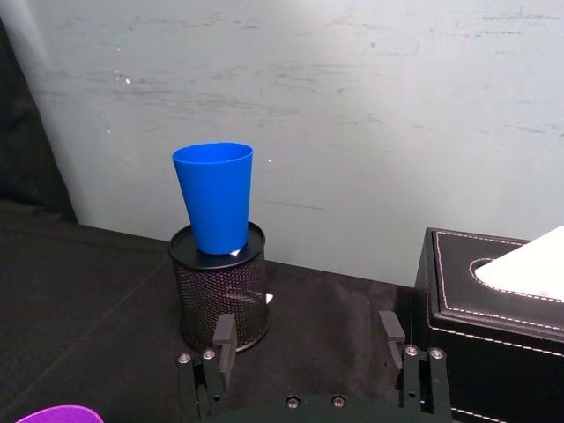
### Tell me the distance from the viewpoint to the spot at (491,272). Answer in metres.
About 0.262 metres.

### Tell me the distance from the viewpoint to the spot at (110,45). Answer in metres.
About 0.704 metres.

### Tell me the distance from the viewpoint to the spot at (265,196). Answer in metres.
About 0.726 metres.

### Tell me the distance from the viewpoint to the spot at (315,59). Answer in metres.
About 0.574 metres.

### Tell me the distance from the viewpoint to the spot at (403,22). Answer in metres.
About 0.508 metres.

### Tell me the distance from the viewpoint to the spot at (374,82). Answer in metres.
About 0.557 metres.

